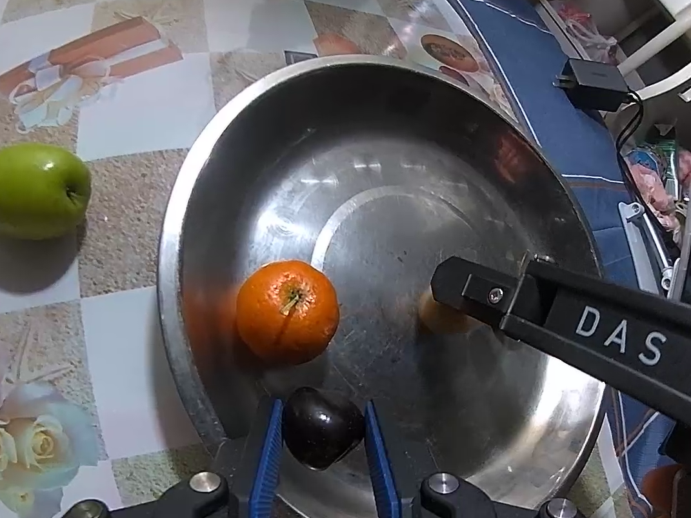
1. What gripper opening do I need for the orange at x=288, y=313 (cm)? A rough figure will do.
4 cm
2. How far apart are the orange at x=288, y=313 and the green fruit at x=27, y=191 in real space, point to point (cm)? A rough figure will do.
10 cm
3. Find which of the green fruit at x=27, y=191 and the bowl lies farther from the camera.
the bowl
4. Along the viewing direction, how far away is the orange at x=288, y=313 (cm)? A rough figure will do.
13 cm
